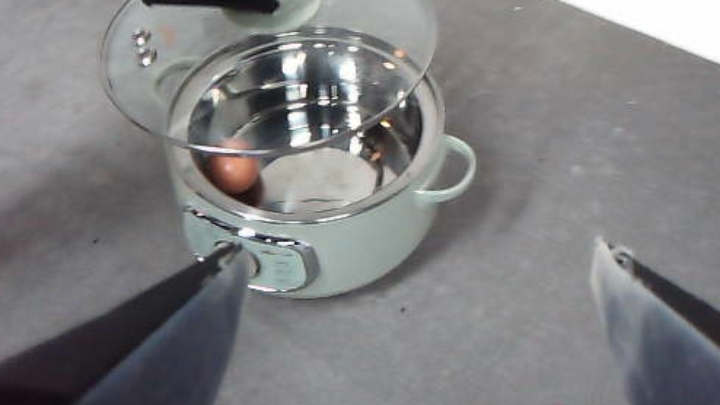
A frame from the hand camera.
The sideways correction needed to align the end effector with the open pot at pixel (x=322, y=223) is 8.3 centimeters to the left.
Along the gripper's pointing direction, the open pot at pixel (x=322, y=223) lies ahead of the fingertips by 32.2 centimeters.
